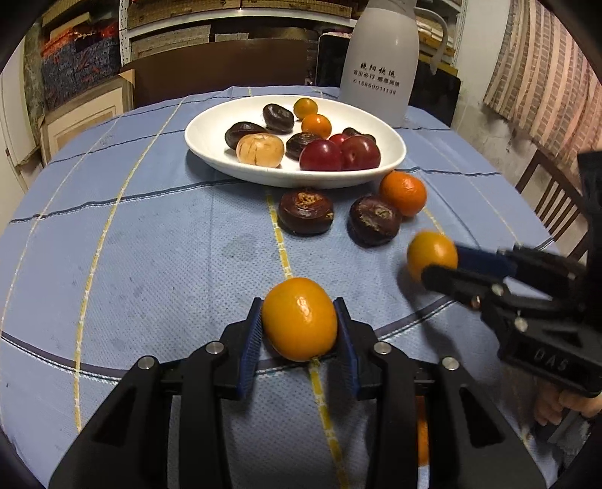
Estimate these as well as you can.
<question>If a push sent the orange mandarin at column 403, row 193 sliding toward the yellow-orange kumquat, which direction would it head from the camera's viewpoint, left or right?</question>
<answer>left</answer>
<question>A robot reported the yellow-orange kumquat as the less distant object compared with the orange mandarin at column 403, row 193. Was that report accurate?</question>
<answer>yes</answer>
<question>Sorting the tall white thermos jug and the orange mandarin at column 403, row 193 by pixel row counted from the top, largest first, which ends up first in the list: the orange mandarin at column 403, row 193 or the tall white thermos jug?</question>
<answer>the orange mandarin</answer>
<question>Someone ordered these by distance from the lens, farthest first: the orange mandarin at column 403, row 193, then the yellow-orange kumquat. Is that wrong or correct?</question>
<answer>correct</answer>
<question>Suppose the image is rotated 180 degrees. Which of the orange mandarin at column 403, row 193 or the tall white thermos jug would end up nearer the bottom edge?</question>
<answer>the tall white thermos jug</answer>
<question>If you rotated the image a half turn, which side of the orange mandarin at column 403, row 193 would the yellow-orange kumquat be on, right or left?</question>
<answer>right</answer>
